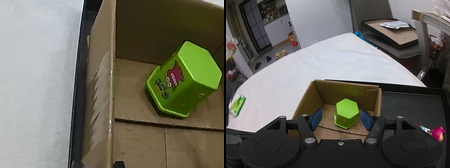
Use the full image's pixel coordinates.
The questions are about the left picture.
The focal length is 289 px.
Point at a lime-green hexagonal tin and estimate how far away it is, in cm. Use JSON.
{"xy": [184, 81], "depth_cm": 23.7}
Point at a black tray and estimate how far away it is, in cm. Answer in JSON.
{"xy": [78, 74], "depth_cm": 26.5}
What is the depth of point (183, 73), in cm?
23.5
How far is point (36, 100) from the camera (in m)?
0.270
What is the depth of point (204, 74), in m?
0.236
